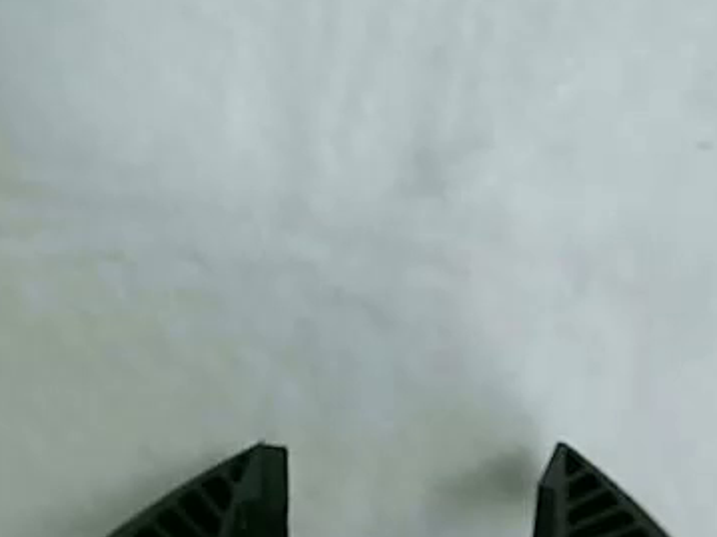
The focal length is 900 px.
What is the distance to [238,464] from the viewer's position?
0.392ft

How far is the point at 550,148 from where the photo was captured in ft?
0.427

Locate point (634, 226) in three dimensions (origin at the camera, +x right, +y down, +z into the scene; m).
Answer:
(0.039, -0.006, 0.129)

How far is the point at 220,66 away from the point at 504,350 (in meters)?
0.058

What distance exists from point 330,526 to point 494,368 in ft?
0.108

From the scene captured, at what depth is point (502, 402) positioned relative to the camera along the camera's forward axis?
12.9cm

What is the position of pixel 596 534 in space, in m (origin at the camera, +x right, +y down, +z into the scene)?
(0.028, 0.031, 0.105)

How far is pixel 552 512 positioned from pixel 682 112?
5.9cm

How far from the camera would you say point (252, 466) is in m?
0.116

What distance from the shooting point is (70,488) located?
5.16 inches

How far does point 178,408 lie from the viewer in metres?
0.131

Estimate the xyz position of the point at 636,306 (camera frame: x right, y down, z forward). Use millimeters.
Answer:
(39, 5, 128)

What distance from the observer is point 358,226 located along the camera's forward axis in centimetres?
13.1

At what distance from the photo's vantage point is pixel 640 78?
130mm

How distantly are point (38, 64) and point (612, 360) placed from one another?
0.093 m

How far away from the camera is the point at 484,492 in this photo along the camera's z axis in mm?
128

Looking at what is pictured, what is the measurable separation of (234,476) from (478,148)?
0.057 meters
